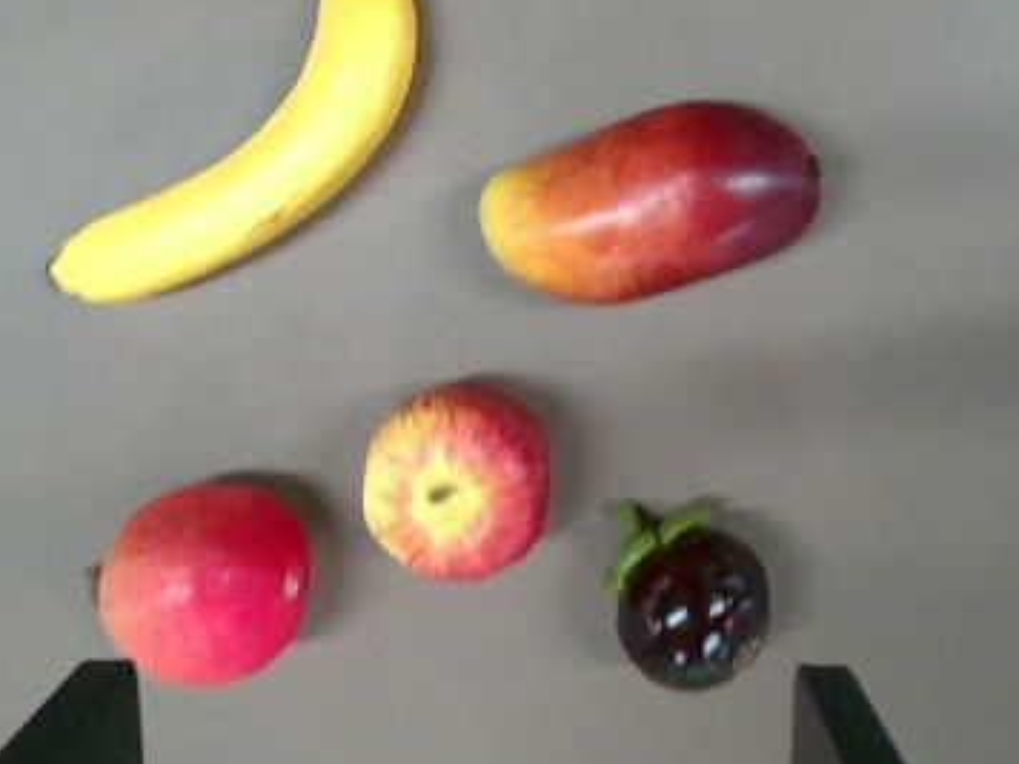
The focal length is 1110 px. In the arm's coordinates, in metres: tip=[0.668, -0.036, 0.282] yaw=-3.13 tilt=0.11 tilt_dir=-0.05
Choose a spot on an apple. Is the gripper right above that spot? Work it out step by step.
Apple: pixel (459, 476)
Going straight down, the gripper lands at: (588, 400)
Gap right in the picture ≈ -0.042 m
Gap up in the picture ≈ -0.017 m
Picture right, in the arm's axes = (cos(yaw), sin(yaw)) = (cos(-3.13), sin(-3.13)) = (-1.000, -0.012)
Picture up, in the arm's axes = (-sin(yaw), cos(yaw)) = (0.012, -1.000)
Move = gap right × picture right + gap up × picture up = -0.042 × (-1.000, -0.012) + (-0.017) × (0.012, -1.000) = (0.042, 0.018) m
Target = tip + move = (0.668, -0.036) + (0.042, 0.018) = (0.710, -0.018) m
Length of the move = √(0.042² + 0.018²) = 0.046 m
Lined up (within 0.02 m)? 0.046 ≥ 0.02, so no
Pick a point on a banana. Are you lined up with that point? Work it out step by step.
Banana: pixel (230, 207)
Going straight down, the gripper lands at: (588, 400)
Gap right in the picture ≈ -0.131 m
Gap up in the picture ≈ 0.080 m
Picture right, in the arm's axes = (cos(yaw), sin(yaw)) = (cos(-3.13), sin(-3.13)) = (-1.000, -0.012)
Picture up, in the arm's axes = (-sin(yaw), cos(yaw)) = (0.012, -1.000)
Move = gap right × picture right + gap up × picture up = -0.131 × (-1.000, -0.012) + 0.080 × (0.012, -1.000) = (0.132, -0.078) m
Target = tip + move = (0.668, -0.036) + (0.132, -0.078) = (0.800, -0.114) m
Length of the move = √(0.132² + (-0.078)²) = 0.153 m
Lined up (within 0.02 m)? 0.153 ≥ 0.02, so no
